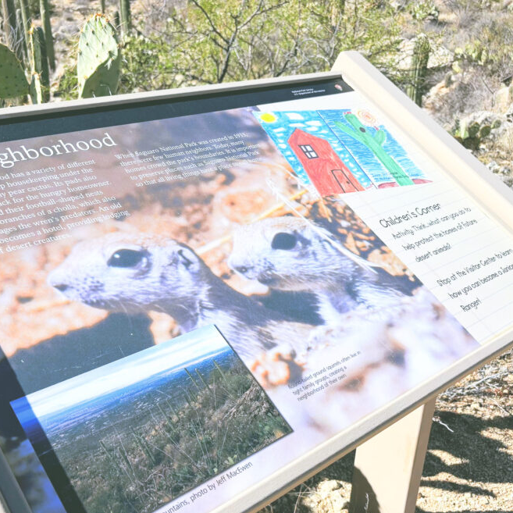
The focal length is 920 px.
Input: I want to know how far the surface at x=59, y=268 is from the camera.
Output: 4.3 feet
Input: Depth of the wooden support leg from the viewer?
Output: 6.5 feet
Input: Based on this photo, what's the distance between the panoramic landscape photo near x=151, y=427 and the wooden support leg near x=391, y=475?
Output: 2.9 feet
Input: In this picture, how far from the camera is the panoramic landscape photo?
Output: 4.0 feet
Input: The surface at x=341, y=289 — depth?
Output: 4.9 feet
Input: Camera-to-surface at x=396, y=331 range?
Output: 4.8 feet
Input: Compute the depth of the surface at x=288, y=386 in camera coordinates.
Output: 4.4 feet
